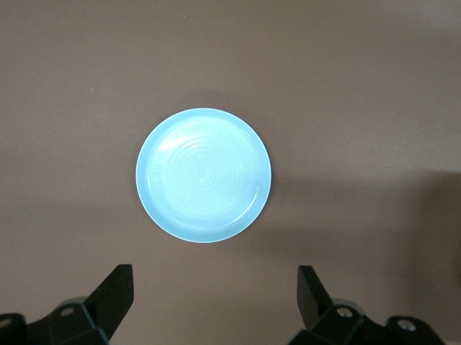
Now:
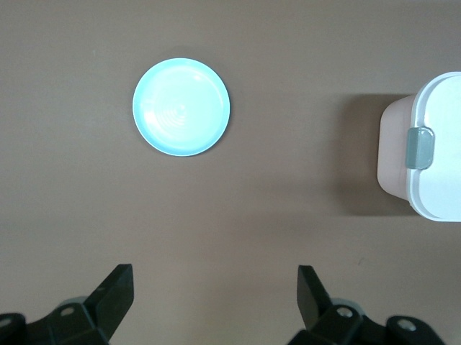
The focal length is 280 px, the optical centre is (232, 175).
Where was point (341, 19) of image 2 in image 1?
[433, 70]
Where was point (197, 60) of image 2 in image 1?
[231, 112]
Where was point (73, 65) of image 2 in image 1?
[63, 105]
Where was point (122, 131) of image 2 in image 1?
[119, 199]
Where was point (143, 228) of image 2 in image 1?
[136, 330]
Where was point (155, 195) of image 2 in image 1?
[157, 288]
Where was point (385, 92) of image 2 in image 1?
out of view
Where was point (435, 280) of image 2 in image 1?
out of view
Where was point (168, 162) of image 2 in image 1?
[178, 244]
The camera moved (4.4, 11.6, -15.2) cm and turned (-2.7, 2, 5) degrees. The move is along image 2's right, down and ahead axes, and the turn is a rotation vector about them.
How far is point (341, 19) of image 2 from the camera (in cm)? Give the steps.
Match in image 1: (433, 70)
Lens distortion: small
Without the rotation = (433, 70) rotated by (2.7, -2, -5) degrees = (412, 41)
Disparity in x = 412 - 341 = 71 px
Pixels from centre = 412 - 232 = 180 px
Depth = (focal length * move right - pixels from centre * move ahead) / disparity = (280 * 4.4 - 180 * (-15.2)) / 71 = (1232 - (-2736)) / 71 = 3968 / 71 = 55.9 cm
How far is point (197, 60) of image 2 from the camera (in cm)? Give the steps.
Match in image 1: (231, 112)
Lens distortion: small
Without the rotation = (231, 112) rotated by (2.7, -2, -5) degrees = (215, 99)
Disparity in y = 99 - 60 = 39 px
Pixels from centre = 99 - 175 = -76 px
Depth = (focal length * move down - pixels from centre * move ahead) / disparity = (280 * 11.6 - (-76) * (-15.2)) / 39 = (3248 - 1155.2) / 39 = 2092.8 / 39 = 53.7 cm
